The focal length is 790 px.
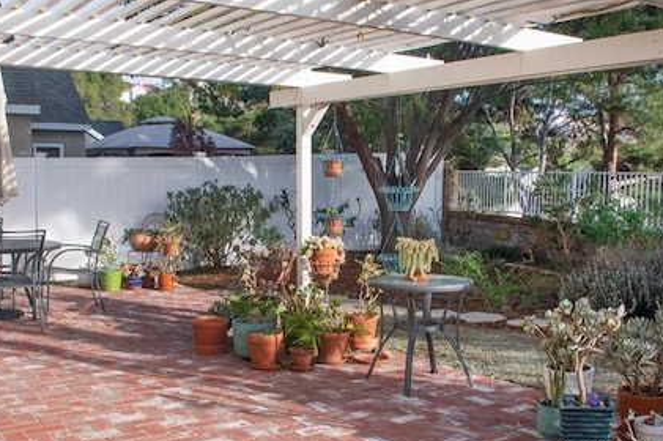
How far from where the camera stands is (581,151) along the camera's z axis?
62.2 feet

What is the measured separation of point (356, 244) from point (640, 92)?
21.3ft

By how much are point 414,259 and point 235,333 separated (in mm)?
1580

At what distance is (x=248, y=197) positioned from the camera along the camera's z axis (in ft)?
37.8

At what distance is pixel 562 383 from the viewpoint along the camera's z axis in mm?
4157

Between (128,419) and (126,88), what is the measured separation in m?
45.4

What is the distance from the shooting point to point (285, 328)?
5846mm

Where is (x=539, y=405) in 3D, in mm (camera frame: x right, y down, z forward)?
(1126, 1003, 4200)

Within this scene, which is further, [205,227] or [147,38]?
[205,227]

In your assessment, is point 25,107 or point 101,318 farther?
point 25,107

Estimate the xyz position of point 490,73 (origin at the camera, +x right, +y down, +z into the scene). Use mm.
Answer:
(1118, -1033, 5561)

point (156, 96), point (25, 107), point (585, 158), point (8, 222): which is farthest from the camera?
point (156, 96)

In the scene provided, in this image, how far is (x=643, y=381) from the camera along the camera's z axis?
4.27 m

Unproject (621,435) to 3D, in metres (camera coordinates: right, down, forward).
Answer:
(1.53, 1.14, 4.05)

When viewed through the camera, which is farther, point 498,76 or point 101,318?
point 101,318

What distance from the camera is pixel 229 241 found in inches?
441

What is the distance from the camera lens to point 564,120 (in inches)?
733

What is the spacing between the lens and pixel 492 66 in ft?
18.2

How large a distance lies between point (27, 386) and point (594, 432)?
3577mm

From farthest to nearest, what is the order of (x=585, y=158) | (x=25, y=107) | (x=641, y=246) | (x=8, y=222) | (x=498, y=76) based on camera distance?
(x=585, y=158) → (x=25, y=107) → (x=8, y=222) → (x=641, y=246) → (x=498, y=76)

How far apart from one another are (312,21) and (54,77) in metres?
12.2

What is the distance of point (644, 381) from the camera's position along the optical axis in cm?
427

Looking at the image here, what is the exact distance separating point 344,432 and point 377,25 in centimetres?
248
